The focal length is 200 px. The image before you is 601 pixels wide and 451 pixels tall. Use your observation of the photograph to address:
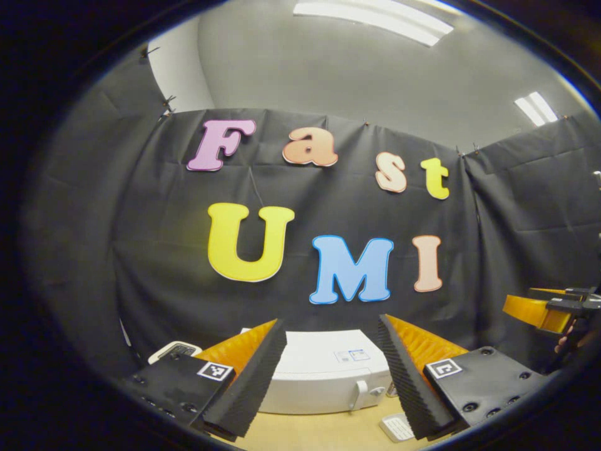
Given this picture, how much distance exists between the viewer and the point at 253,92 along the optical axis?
1.941m

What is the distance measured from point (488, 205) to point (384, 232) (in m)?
0.719

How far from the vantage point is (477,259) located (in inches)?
30.10

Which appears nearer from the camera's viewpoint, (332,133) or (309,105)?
(332,133)

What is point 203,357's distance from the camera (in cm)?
8.4

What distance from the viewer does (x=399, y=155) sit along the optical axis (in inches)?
37.95

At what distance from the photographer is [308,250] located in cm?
79.3

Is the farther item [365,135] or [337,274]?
[365,135]

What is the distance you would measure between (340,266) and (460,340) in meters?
0.857

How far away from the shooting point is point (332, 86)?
1.712m

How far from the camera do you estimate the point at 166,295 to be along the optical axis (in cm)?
64.3

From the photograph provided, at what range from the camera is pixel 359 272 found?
791 millimetres

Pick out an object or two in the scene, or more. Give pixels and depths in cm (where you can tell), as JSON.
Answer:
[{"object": "small white tray", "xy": [395, 427]}, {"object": "white microwave oven", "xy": [322, 373], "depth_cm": 35.7}, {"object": "small white toaster", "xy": [171, 348]}, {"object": "wooden table", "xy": [315, 432]}]

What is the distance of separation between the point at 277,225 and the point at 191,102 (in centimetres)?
214.6

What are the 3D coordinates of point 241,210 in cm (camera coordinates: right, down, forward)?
(-24.1, -7.1, 79.5)

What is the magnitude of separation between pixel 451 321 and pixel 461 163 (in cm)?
115.3

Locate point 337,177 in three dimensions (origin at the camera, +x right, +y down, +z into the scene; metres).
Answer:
(0.166, -0.251, 0.883)
